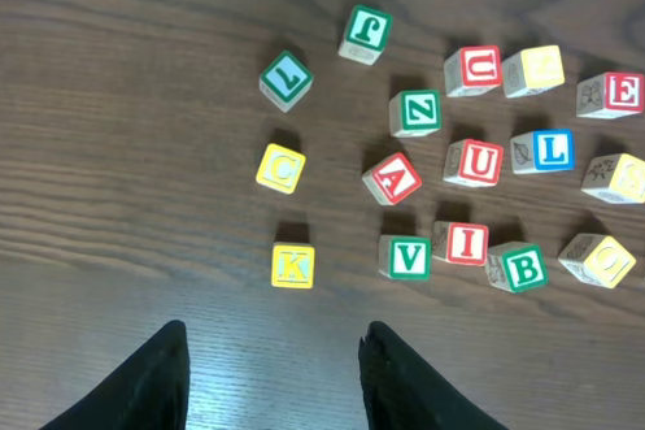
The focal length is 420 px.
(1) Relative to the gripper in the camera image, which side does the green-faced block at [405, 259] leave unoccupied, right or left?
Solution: Left
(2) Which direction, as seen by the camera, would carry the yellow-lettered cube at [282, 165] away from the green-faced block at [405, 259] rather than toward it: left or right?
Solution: Left
